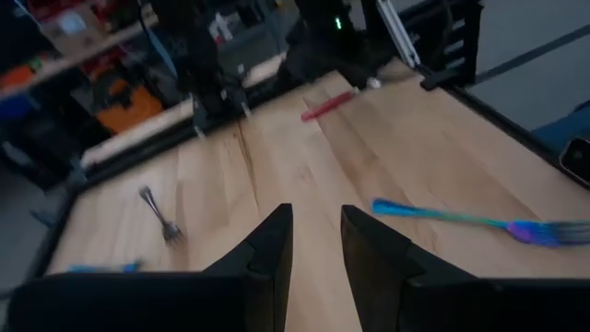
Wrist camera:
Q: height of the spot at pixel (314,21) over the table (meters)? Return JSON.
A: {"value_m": 0.159}
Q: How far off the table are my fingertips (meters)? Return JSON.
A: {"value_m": 0.224}
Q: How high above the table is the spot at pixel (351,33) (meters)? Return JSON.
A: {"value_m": 0.123}
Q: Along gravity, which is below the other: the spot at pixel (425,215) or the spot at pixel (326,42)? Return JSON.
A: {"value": "spot at pixel (425,215)"}
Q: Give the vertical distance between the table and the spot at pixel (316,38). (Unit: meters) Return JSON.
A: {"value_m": 0.138}
